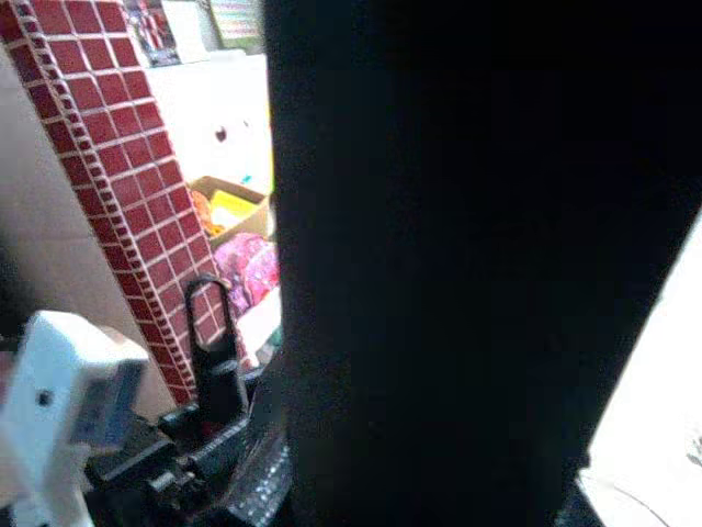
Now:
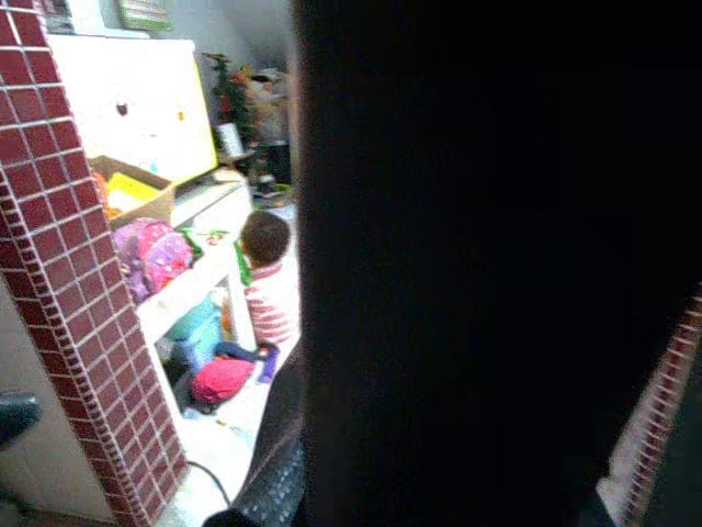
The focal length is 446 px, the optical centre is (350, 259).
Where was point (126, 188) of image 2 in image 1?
[227, 205]
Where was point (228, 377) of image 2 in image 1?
hidden
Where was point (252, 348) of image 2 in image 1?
hidden
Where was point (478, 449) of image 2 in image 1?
out of view
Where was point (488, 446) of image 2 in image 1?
out of view
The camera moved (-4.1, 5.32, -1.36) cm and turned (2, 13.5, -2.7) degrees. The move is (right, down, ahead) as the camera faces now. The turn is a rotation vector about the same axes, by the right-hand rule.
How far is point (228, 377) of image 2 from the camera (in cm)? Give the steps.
Same point in image 1: hidden, so can't triangulate
Estimated depth ≈ 124.9 cm
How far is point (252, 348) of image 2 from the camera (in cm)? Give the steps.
Same point in image 1: hidden, so can't triangulate
Estimated depth ≈ 141.2 cm
